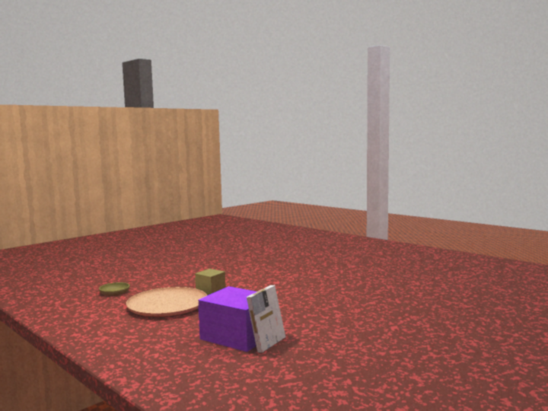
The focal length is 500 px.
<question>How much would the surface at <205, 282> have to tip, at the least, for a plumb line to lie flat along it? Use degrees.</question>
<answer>0°</answer>
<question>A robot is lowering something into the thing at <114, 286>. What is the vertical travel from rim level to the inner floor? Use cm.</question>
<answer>1 cm</answer>
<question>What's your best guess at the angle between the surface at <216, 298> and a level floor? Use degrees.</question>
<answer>0°</answer>
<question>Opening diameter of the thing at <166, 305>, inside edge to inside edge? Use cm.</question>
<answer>15 cm</answer>
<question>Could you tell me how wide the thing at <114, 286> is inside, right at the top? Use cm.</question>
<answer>6 cm</answer>
